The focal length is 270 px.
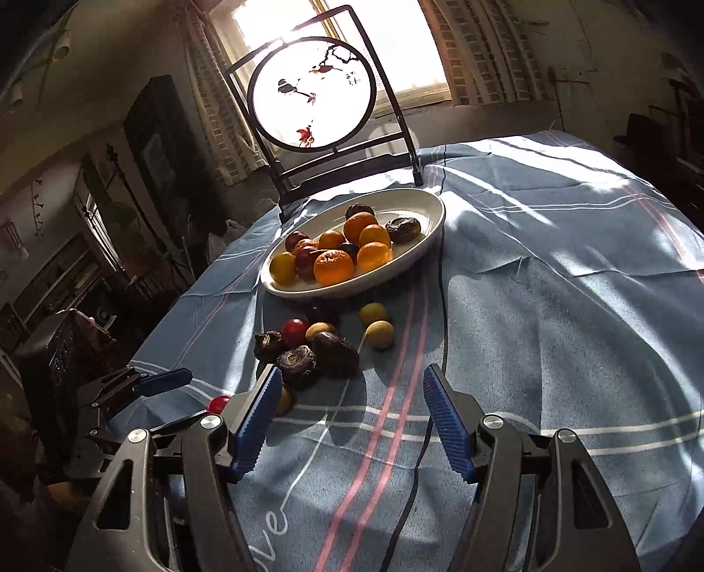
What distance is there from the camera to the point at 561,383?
12.9cm

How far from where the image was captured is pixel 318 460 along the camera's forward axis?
0.16 m

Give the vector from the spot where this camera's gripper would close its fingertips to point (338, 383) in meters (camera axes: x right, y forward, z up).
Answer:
(-0.013, 0.078, -0.030)

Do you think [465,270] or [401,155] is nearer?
[465,270]

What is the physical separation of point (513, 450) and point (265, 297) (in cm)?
33.2

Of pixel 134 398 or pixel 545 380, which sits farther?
pixel 134 398

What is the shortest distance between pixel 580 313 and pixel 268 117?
2.275 feet

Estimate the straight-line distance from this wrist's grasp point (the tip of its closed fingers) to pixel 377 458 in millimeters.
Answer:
65

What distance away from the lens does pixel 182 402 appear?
24.7cm

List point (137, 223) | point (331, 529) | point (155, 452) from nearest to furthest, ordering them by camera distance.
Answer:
point (155, 452) → point (331, 529) → point (137, 223)

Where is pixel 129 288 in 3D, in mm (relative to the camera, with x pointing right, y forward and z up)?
(-2918, 2631, 146)

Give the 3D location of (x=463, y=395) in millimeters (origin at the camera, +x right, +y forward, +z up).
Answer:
(41, 91, -36)

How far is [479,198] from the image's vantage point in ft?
1.22

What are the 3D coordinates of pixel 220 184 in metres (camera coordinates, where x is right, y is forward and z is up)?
(-0.891, 1.534, 0.767)

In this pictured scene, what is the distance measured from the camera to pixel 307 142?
22.19 inches

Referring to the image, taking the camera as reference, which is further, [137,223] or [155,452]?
[137,223]

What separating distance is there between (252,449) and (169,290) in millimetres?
2972

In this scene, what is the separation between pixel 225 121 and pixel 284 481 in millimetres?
1558

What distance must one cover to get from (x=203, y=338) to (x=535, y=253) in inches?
17.14

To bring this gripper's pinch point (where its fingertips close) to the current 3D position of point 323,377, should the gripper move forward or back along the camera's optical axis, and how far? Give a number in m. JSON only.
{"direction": "forward", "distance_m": 0.089}

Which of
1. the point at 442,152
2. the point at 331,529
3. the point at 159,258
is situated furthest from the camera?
the point at 159,258

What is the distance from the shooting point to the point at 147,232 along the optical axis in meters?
1.82

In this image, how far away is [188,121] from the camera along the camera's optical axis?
49.99 inches

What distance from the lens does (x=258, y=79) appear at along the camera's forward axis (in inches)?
17.95

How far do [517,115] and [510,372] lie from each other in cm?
119.9

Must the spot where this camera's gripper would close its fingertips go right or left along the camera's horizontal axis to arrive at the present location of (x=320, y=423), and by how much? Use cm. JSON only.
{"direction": "left", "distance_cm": 2.5}

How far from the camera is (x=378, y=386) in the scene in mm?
191
